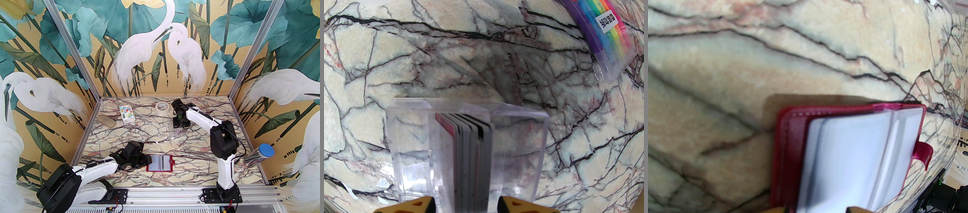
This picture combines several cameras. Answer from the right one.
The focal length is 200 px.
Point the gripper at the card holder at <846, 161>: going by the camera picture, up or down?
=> Up.
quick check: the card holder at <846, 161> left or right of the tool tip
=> Right.
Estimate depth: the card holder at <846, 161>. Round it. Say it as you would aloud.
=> Ten centimetres.
